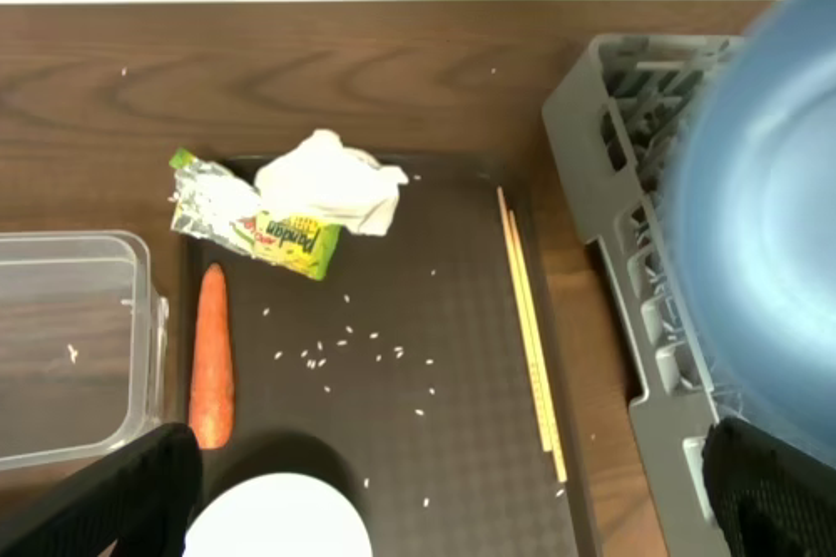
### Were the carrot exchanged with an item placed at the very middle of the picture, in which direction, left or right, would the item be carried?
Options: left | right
left

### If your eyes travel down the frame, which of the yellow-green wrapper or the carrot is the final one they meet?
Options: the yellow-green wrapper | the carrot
the carrot

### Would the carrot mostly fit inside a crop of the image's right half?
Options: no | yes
no

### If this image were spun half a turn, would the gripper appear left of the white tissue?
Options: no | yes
yes

